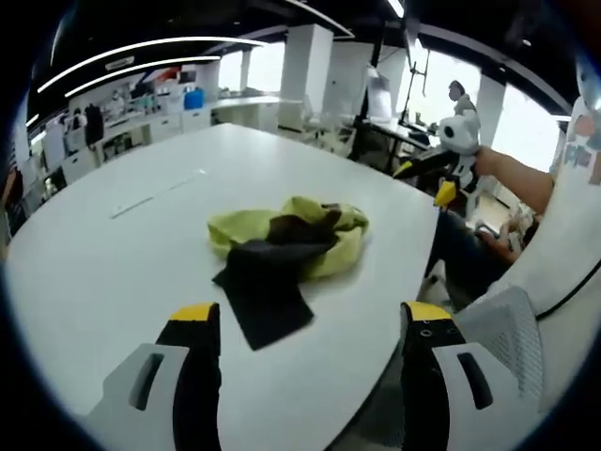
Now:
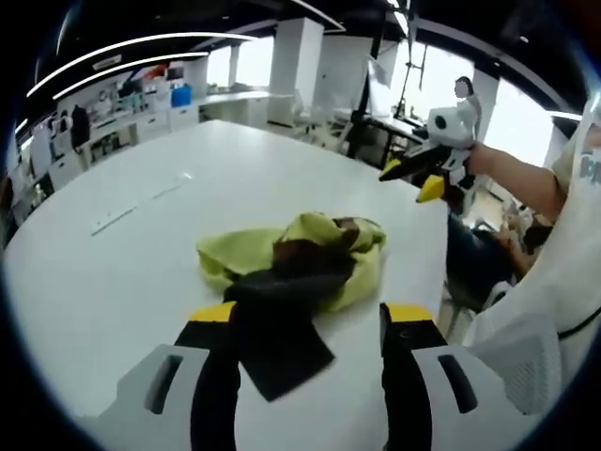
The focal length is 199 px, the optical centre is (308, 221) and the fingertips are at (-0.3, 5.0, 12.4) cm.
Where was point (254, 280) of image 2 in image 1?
[251, 245]
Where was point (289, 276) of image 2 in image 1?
[280, 243]
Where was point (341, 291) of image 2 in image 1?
[321, 259]
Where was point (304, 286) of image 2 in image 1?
[291, 250]
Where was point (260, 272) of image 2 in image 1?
[257, 241]
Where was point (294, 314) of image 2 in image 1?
[282, 276]
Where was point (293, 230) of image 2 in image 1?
[286, 209]
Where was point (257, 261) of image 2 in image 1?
[256, 233]
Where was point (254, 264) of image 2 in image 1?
[253, 235]
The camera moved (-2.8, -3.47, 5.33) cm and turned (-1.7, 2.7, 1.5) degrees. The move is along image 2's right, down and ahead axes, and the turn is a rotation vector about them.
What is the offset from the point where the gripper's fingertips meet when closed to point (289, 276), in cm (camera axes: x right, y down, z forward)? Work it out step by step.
Same point in image 1: (280, 243)
Lens distortion: small
Without the rotation = (280, 243) rotated by (1.7, -2.7, -1.5) degrees = (271, 238)
Disparity in y = 238 - 276 = -38 px
Pixels from centre = 238 - 221 = 17 px
Depth = (focal length × move down - pixels from centre × move ahead) / disparity = (199 × (-3.47) - 17 × 5.33) / (-38) = (-690.53 - 90.61) / (-38) = -781.14 / (-38) = 20.6 cm
Right of the camera ≈ -2.0 cm
Down from the camera ≈ 5.9 cm
From the fingertips = (right, down, depth) - fingertips = (-2.0, 5.9, 20.6) - (-0.3, 5.0, 12.4) = (-1.7, 0.9, 8.2) cm
Is that point where the fingertips would close? no
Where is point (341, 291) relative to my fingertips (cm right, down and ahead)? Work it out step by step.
Same point in image 1: (321, 259)
Lens distortion: too large to triangulate
Estimated depth ≈ 20.6 cm
Right of the camera ≈ 3.6 cm
Down from the camera ≈ 7.7 cm
From the fingertips = (right, down, depth) - fingertips = (3.6, 7.7, 20.6) - (-0.3, 5.0, 12.4) = (3.9, 2.7, 8.2) cm
Is that point where the fingertips would close? no
